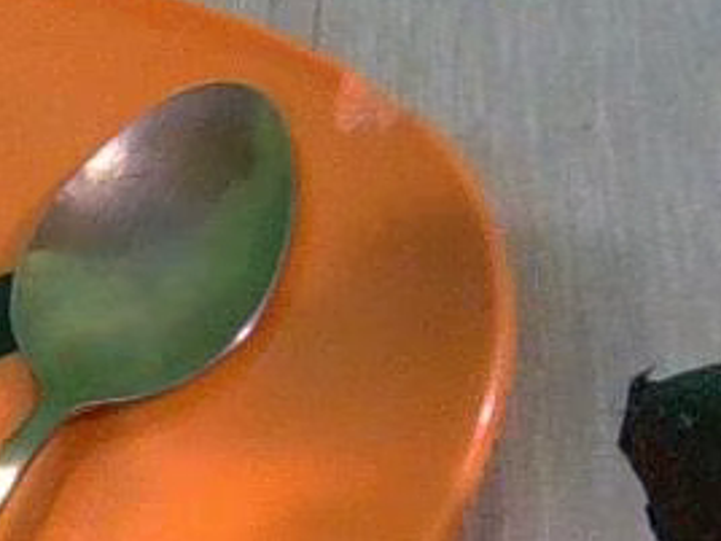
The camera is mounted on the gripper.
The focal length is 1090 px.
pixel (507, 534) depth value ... 158 mm.
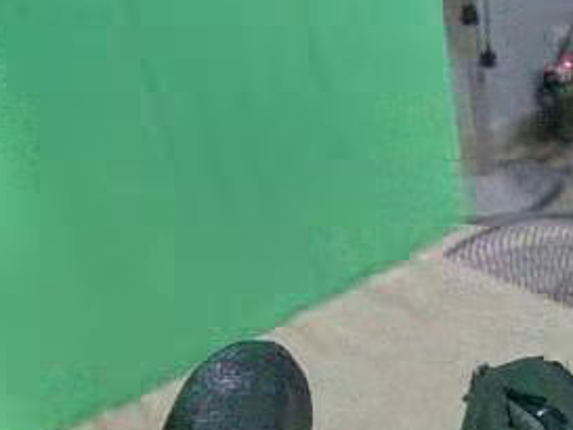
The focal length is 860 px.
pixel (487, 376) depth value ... 89 mm.
